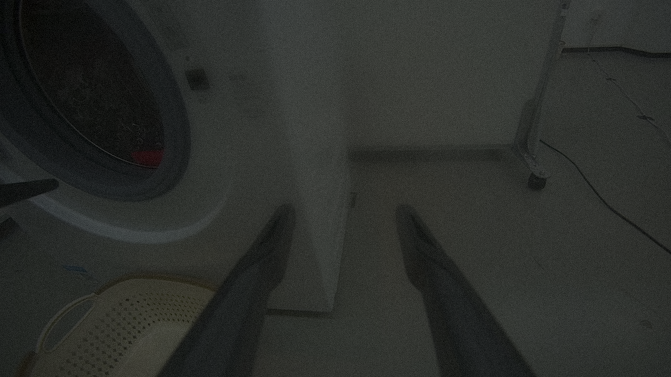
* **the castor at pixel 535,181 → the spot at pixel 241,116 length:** 79.4 centimetres
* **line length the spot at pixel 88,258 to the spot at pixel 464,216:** 84.7 centimetres
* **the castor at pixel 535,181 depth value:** 70.5 centimetres
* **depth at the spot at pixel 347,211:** 72.5 centimetres
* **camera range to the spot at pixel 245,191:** 33.5 centimetres
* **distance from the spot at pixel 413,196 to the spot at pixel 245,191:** 56.5 centimetres
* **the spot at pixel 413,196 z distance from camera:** 77.3 centimetres
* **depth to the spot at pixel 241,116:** 27.5 centimetres
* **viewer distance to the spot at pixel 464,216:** 67.9 centimetres
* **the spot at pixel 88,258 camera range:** 47.7 centimetres
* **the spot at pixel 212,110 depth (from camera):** 28.9 centimetres
